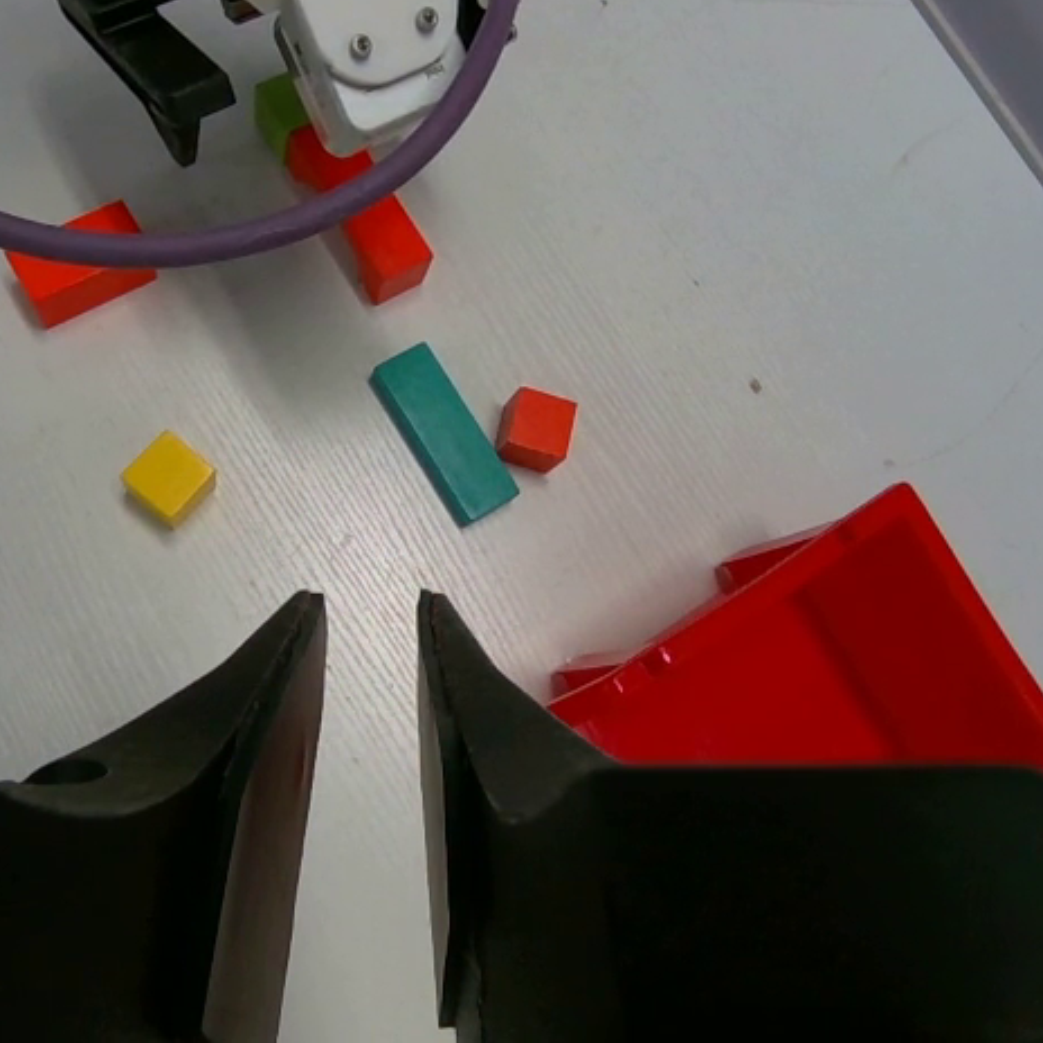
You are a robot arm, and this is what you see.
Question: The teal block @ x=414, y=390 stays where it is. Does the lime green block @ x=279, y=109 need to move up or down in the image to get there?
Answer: down

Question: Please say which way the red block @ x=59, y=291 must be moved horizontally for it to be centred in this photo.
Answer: right

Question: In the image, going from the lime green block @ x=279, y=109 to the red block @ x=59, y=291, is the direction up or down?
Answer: down

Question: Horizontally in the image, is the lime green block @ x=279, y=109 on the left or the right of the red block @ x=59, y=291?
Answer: right

